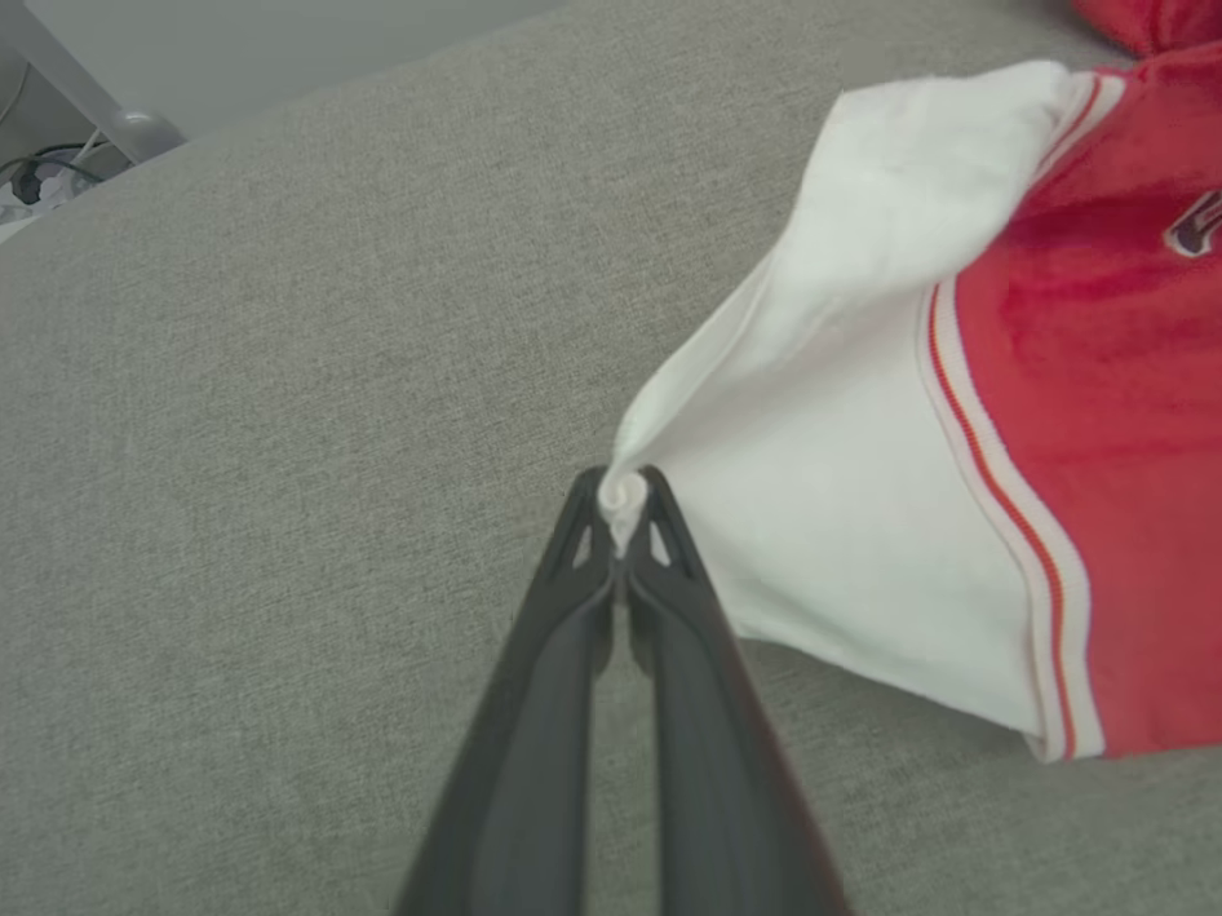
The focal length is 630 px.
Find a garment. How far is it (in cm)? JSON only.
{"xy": [1028, 428], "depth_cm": 15.7}
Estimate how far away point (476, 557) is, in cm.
18.0
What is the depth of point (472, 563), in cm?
17.9
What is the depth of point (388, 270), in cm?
22.4
